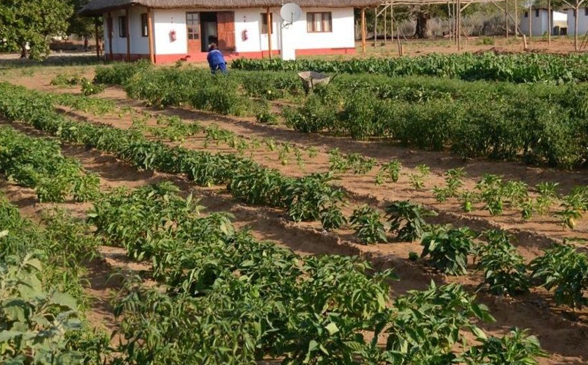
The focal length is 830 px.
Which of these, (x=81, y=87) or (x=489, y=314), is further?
(x=81, y=87)

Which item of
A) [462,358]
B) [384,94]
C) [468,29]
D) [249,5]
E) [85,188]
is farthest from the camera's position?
[468,29]

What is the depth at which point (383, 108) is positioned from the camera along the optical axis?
13782 mm

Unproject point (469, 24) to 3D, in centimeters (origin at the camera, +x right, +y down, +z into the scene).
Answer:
(1148, -1035, 5366)

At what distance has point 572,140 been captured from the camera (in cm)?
1066

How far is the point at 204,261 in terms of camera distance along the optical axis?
6.04 meters

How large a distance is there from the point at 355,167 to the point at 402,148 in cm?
215

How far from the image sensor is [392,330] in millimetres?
4917

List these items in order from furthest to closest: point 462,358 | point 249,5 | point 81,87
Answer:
point 249,5, point 81,87, point 462,358

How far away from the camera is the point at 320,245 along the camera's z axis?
829cm

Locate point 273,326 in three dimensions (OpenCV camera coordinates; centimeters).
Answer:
(-13, 91, 533)

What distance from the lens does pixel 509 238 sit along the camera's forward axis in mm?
7615

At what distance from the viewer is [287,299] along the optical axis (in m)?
5.56

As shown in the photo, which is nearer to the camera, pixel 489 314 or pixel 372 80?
pixel 489 314

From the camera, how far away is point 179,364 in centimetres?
386

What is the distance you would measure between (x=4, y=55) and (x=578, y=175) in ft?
155

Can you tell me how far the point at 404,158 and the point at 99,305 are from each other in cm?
658

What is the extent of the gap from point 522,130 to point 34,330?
8013mm

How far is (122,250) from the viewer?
8.33 metres

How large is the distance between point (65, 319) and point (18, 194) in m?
6.94

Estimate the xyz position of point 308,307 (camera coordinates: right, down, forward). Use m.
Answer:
(0.10, 0.81, 5.44)

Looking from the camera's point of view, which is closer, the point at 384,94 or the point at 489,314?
the point at 489,314

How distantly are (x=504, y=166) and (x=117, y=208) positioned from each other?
216 inches
